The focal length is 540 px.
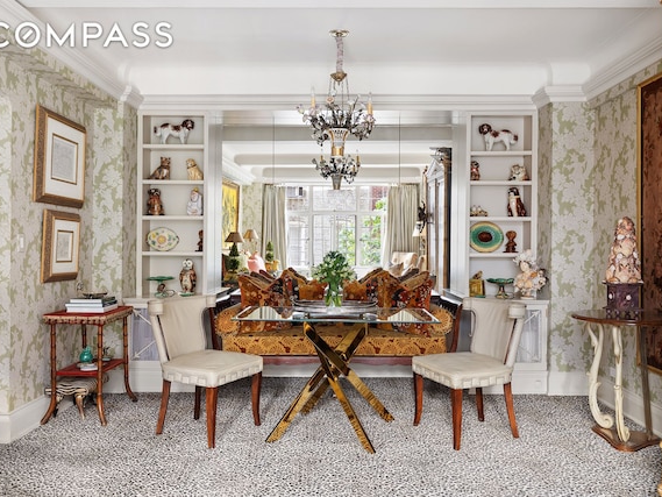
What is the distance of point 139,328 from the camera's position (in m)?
4.79

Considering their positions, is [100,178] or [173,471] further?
[100,178]

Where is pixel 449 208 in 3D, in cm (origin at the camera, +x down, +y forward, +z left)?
(-48, 648, -143)

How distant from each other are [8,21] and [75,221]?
1667 mm

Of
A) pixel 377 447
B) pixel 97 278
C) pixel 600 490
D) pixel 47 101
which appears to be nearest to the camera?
pixel 600 490

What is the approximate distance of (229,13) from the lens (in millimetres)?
3716

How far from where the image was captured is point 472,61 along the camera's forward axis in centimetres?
473

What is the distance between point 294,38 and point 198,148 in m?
1.48

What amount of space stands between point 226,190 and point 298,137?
2.22 m

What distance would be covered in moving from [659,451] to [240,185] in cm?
865

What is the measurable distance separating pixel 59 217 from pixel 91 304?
0.72m

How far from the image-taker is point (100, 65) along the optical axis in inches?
174

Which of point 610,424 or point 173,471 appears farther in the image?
point 610,424

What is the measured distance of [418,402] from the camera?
3818 mm

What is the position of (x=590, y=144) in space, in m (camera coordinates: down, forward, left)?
(-0.90, 4.67, -2.26)

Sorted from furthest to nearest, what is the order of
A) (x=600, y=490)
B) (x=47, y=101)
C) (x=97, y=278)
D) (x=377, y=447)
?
(x=97, y=278) → (x=47, y=101) → (x=377, y=447) → (x=600, y=490)

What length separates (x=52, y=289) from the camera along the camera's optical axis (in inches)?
161

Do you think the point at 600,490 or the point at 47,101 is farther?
the point at 47,101

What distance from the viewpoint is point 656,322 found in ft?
10.6

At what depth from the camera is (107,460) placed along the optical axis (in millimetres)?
3195

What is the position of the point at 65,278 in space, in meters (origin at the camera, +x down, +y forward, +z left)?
(0.24, 4.24, 2.08)

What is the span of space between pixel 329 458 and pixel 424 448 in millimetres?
606

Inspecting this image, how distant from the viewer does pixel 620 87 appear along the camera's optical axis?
415 cm
